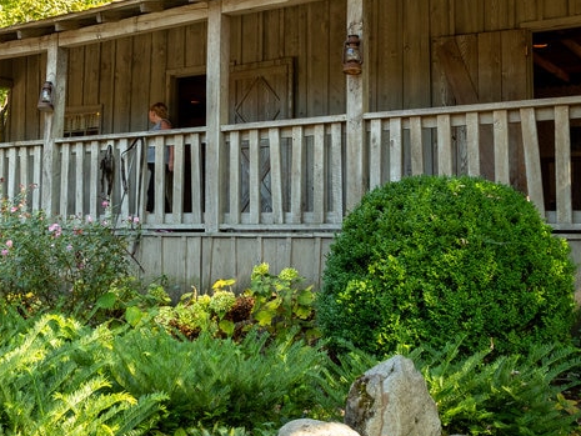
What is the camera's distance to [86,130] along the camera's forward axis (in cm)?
1117

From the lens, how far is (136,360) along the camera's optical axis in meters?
3.86

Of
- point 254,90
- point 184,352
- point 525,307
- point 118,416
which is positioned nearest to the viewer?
point 118,416

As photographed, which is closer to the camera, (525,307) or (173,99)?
(525,307)

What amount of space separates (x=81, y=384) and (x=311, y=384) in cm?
140

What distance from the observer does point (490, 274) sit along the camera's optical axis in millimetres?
5037

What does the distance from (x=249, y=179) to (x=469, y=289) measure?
3195 mm

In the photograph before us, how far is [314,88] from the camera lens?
9.56 meters

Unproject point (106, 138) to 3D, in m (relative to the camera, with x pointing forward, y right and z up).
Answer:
(8.36, -2.02, 0.88)

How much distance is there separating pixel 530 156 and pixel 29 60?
802 centimetres

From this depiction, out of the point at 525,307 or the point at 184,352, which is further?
the point at 525,307

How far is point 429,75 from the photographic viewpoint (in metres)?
8.95

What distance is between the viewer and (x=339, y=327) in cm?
527

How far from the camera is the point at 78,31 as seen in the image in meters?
8.73

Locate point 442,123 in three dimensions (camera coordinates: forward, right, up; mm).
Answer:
(6900, 1281, 814)

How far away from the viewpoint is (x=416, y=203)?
17.3 ft

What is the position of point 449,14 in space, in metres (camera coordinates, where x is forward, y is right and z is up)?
(8.92, 1.72, 2.26)

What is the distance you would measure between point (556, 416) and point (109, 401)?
247cm

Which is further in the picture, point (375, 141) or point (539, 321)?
point (375, 141)

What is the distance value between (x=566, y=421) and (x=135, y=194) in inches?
205

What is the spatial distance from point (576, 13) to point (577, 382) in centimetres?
468

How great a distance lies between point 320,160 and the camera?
7.39 m

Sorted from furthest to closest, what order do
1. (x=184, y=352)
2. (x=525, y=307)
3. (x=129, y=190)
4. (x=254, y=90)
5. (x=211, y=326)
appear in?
(x=254, y=90) > (x=129, y=190) > (x=211, y=326) > (x=525, y=307) > (x=184, y=352)
